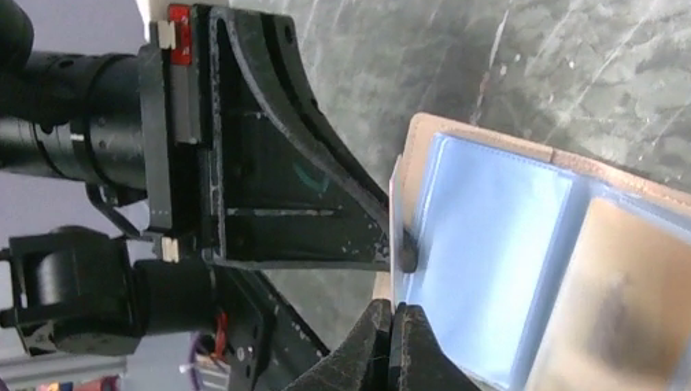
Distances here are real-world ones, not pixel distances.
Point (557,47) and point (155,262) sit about thirty-six centimetres from each other.
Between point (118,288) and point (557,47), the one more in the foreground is point (557,47).
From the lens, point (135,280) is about forty-six centimetres away.
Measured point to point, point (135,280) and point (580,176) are thirty-six centimetres apart.
